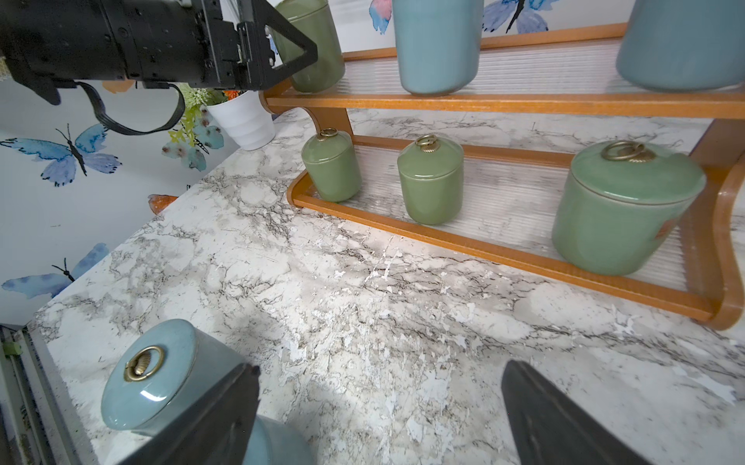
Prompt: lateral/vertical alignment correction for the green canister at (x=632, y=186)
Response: Right: 18.1cm, up: 3.1cm

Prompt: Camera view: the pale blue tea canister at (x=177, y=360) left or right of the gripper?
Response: Left

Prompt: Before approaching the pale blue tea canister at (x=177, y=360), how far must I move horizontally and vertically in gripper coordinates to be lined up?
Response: Left: 16.4cm, down: 9.2cm

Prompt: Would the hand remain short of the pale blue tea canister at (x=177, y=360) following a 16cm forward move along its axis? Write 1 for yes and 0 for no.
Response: 0

